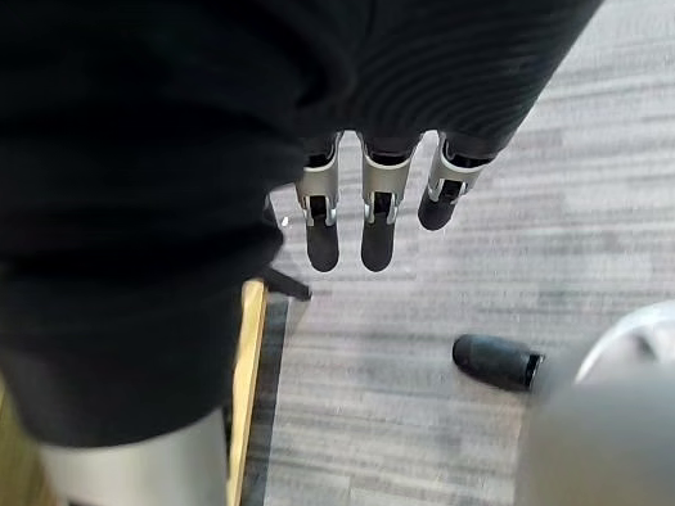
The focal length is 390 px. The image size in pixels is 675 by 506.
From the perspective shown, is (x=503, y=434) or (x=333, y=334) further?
(x=333, y=334)

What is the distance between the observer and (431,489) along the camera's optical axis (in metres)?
0.49

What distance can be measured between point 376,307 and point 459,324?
12.8cm

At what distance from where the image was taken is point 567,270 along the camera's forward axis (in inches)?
19.85

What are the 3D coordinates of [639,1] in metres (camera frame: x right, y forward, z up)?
(0.449, 0.569, 0.374)

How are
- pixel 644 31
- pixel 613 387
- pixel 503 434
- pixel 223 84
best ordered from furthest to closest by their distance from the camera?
pixel 644 31 > pixel 503 434 > pixel 613 387 > pixel 223 84

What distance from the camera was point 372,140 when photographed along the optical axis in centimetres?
9.9

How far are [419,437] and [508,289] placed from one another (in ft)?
0.79

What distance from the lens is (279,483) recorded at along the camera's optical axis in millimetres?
576

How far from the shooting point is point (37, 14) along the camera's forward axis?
34mm

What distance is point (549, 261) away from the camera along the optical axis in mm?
516

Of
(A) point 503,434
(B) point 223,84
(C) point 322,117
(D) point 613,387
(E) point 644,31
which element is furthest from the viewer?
(E) point 644,31

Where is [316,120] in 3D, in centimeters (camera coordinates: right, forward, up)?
(-0.3, 6.6, 2.2)

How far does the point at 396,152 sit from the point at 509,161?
0.54 meters

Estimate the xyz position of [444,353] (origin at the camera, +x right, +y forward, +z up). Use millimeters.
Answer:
(152, 537, -143)

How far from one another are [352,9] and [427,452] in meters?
0.56

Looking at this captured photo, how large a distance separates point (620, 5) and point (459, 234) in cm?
42.1

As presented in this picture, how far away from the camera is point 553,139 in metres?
0.56

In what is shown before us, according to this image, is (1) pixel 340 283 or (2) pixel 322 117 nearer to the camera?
(2) pixel 322 117

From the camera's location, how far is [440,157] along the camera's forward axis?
12.4 cm

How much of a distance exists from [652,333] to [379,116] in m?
0.13

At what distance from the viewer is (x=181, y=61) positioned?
0.131 ft

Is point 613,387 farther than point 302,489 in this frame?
No
